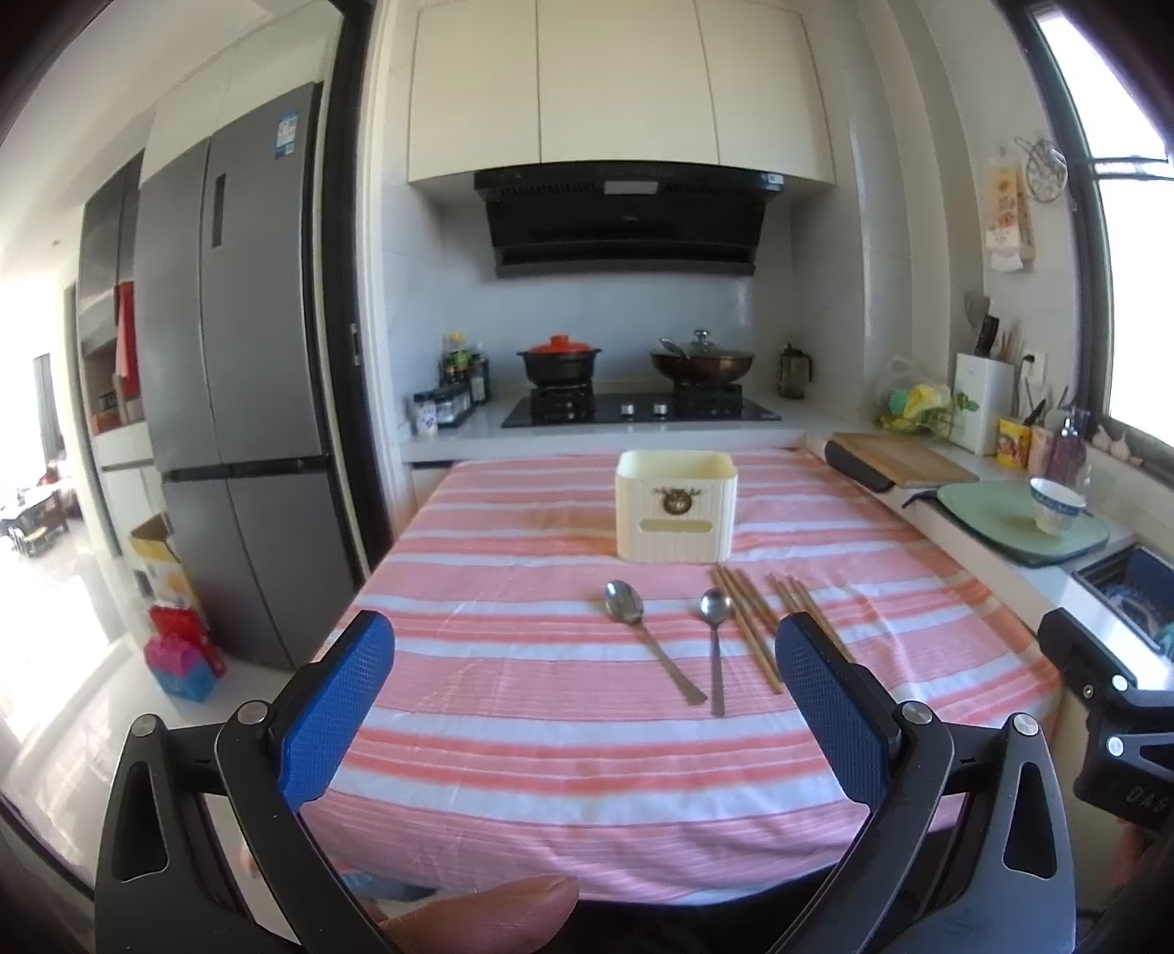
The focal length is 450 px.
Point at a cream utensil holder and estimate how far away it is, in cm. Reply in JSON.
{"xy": [674, 498], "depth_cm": 57.9}
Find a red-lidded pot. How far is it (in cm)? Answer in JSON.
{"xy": [560, 362], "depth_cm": 124.6}
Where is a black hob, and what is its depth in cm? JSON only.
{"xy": [552, 405], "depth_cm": 129.3}
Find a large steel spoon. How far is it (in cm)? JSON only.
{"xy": [625, 607], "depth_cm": 50.6}
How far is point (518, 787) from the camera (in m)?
0.294
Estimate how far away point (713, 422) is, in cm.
114.5
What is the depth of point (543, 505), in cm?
81.4
